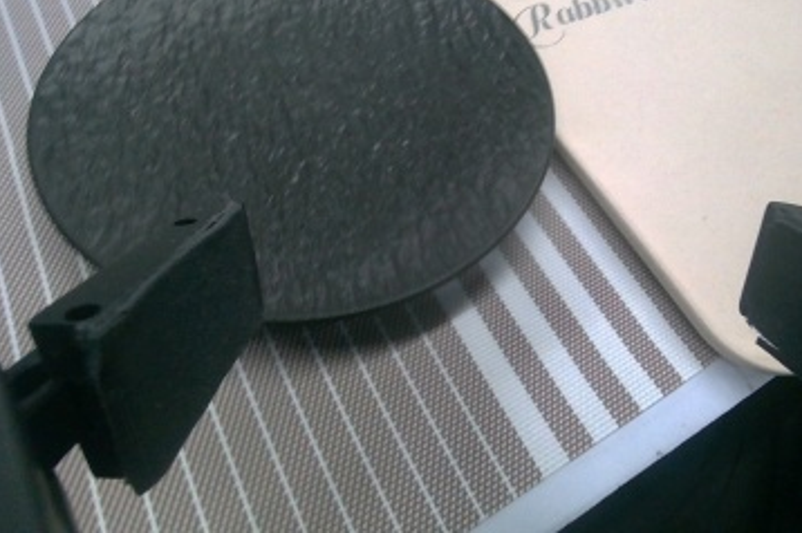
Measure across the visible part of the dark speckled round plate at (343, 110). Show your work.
Actual size ≈ 19.6 cm
Opposite edges: (30, 157), (547, 157)
Size in pixels = 547 - 30 = 517 px
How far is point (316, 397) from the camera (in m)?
0.168
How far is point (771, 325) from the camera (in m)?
0.084
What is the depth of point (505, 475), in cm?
16.5
